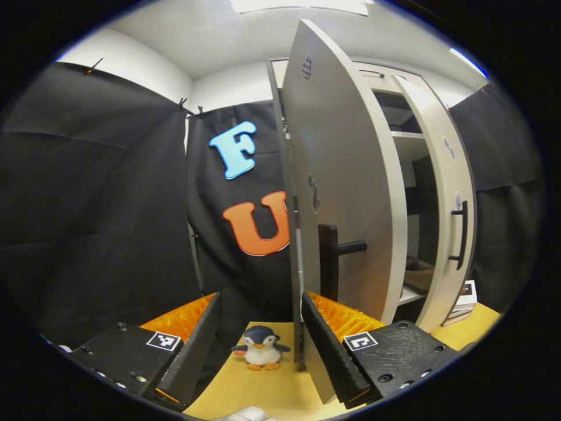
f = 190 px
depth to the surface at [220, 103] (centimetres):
137.5
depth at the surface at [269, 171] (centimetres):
97.0
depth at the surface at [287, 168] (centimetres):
35.9
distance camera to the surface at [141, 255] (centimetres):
60.5
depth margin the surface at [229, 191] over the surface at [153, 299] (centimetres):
36.3
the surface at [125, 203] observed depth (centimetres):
56.4
